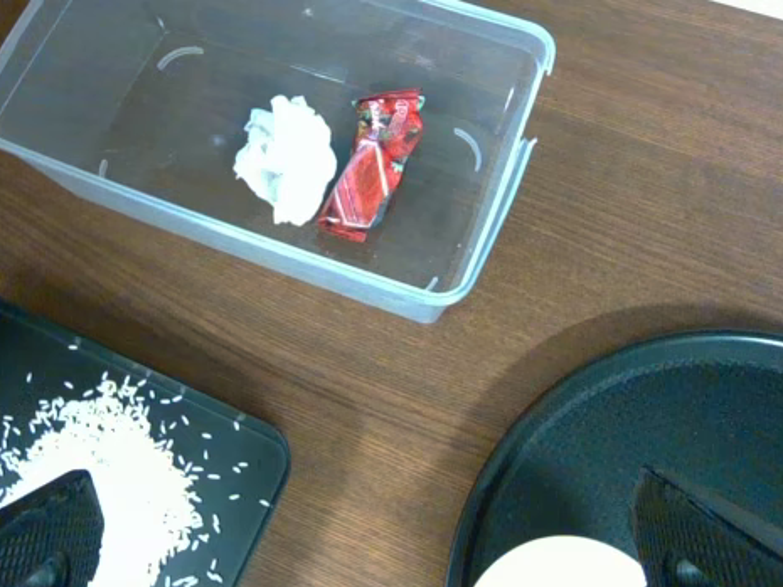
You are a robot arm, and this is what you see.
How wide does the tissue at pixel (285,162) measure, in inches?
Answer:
Approximately 2.6 in
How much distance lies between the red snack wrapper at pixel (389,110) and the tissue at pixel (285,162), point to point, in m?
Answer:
Approximately 0.087 m
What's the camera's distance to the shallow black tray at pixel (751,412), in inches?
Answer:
Approximately 13.8 in
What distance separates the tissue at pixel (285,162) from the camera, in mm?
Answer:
Approximately 374 mm
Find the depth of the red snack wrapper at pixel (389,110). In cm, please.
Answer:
Approximately 39.5 cm
